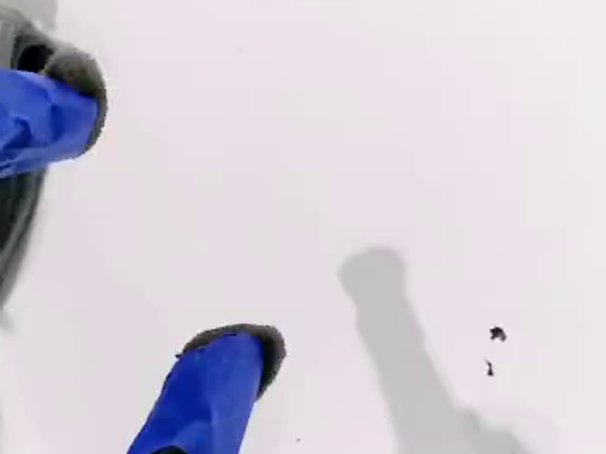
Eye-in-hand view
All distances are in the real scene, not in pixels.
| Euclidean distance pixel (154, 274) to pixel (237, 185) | 4 centimeters. |
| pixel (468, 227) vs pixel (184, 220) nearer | Pixel (468, 227). |
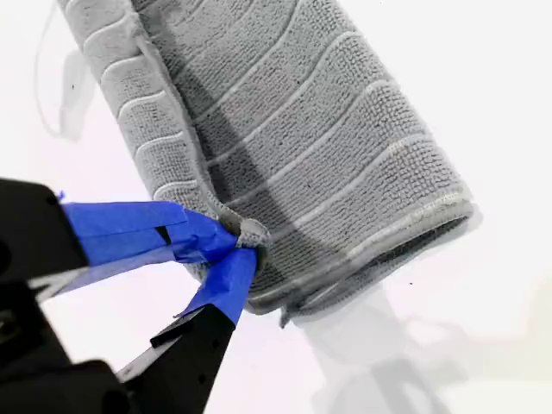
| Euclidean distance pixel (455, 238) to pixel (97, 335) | 28 centimeters. |
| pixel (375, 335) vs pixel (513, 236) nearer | Pixel (513, 236). |
